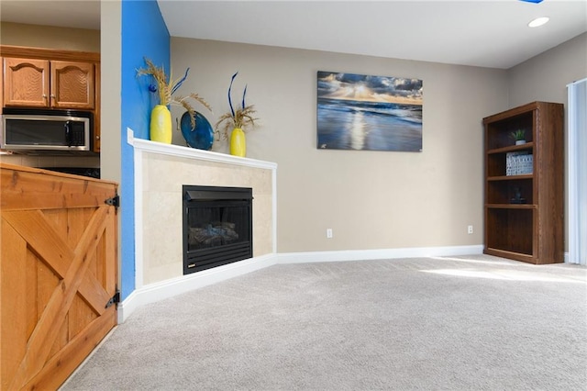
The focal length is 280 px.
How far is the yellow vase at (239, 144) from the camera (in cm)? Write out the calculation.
Opposite edges: (238, 127), (238, 156)
True span ~ 31.5 cm
Span in pixels = 156 - 127 = 29 px
Depth = focal length * true span / span in pixels = 280 * 31.5 / 29 = 304.1 cm
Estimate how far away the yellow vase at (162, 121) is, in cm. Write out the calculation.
Opposite edges: (161, 104), (160, 142)
True span ~ 31.6 cm
Span in pixels = sqrt((161 - 160)**2 + (142 - 104)**2) = 38 px
Depth = focal length * true span / span in pixels = 280 * 31.6 / 38 = 232.8 cm
